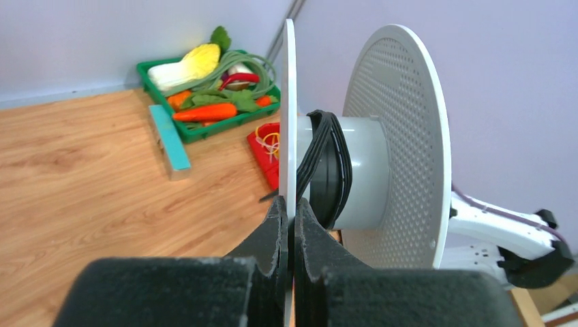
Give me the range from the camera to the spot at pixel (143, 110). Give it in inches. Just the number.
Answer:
29.4
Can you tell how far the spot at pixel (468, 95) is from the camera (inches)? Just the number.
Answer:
28.7
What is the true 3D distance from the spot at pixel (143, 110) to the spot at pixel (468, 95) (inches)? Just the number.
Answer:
32.3
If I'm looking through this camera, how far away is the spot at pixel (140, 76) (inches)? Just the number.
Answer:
30.4
